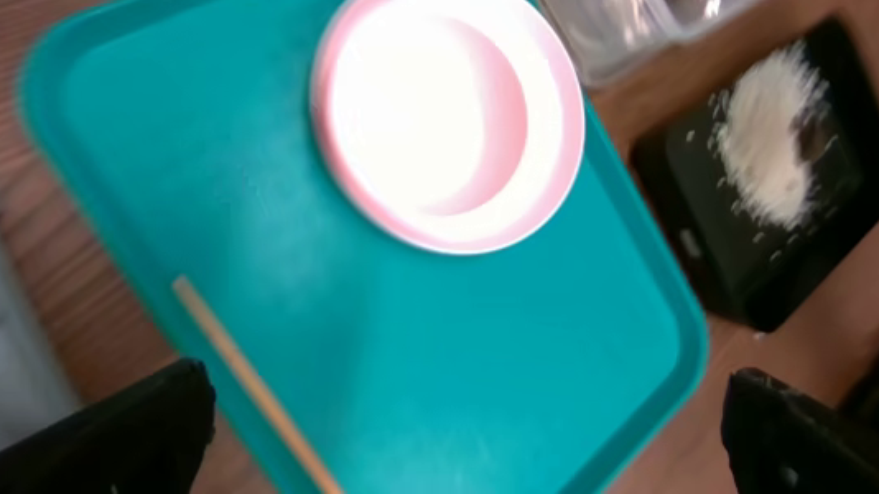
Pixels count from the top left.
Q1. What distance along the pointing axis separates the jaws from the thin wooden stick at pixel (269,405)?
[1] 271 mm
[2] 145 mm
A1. 2

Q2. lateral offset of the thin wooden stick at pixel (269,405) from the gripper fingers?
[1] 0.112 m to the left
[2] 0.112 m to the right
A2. 1

